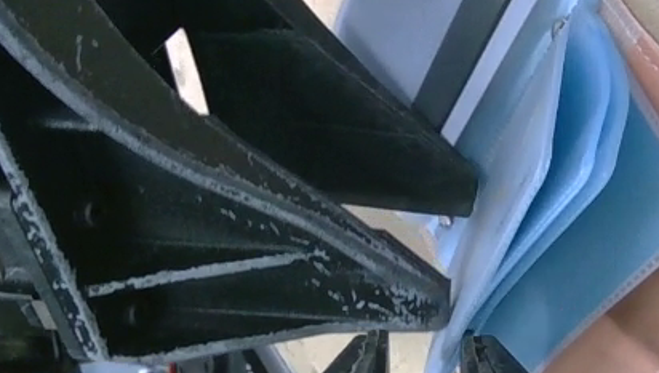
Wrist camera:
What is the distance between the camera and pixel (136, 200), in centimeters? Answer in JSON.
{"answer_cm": 15}
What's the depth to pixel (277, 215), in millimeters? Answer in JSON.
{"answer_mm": 144}
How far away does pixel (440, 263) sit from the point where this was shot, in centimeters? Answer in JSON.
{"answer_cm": 21}
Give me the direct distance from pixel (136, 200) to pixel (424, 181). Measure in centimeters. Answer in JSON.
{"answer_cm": 8}
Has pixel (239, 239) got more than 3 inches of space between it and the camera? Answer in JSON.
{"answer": true}
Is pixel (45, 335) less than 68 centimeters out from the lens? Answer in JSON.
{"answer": true}
